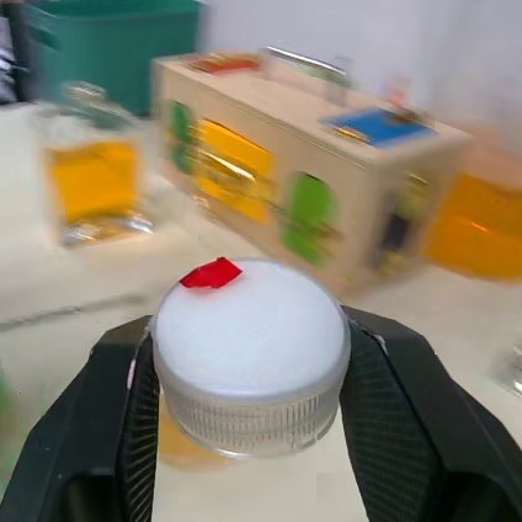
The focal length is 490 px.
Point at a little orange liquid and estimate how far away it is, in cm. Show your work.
Pixel: (112, 191)
Endpoints: (55, 186), (136, 174)
Apparent size = √((136 − 55)² + (186 − 174)²) = 82 px
True size ≈ 7.6 cm
Distance from the camera = focal length × true size ÷ apparent size = 490 × 7.6 ÷ 82 = 45.4 cm
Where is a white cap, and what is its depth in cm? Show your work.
Pixel: (251, 351)
Endpoints: (155, 357), (349, 357)
Apparent size = 349 − 155 = 194 px
True size ≈ 3.2 cm
Distance from the camera = focal length × true size ÷ apparent size = 490 × 3.2 ÷ 194 = 8.1 cm
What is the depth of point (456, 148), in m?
0.390
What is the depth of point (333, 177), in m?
0.365
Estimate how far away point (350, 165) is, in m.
0.350
